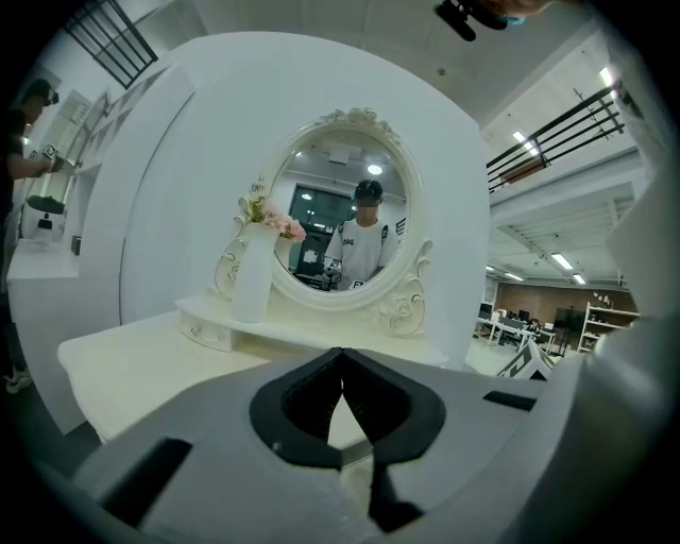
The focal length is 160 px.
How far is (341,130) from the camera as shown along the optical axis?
1.492ft

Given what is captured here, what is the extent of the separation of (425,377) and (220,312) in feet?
1.453

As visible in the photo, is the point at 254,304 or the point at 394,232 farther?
the point at 394,232

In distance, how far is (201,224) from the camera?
0.427m

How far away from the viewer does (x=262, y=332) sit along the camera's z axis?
1.070 feet

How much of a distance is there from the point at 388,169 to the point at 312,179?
0.875ft

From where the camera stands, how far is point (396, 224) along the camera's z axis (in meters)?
0.496

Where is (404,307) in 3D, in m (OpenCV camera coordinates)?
(0.192, 0.112, 0.453)

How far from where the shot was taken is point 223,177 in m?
0.429

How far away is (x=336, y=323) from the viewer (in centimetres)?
44.7

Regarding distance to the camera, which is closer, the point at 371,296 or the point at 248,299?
the point at 248,299

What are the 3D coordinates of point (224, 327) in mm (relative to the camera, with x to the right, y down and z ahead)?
(-269, 135, 314)

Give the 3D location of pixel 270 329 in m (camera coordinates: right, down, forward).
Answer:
(-0.163, 0.140, 0.345)

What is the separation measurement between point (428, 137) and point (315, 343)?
0.837m

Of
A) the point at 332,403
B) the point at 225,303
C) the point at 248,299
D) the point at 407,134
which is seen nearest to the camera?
the point at 332,403

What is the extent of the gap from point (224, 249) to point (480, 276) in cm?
92.4

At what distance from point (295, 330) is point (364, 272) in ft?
0.881

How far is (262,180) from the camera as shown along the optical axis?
1.038 ft

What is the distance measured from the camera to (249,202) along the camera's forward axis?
0.331 meters

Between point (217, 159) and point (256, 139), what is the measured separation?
0.535 feet

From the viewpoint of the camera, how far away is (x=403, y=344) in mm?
421

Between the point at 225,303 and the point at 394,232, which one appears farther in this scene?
the point at 394,232

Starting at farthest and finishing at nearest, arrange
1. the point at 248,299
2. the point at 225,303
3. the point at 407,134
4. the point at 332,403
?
1. the point at 407,134
2. the point at 225,303
3. the point at 248,299
4. the point at 332,403
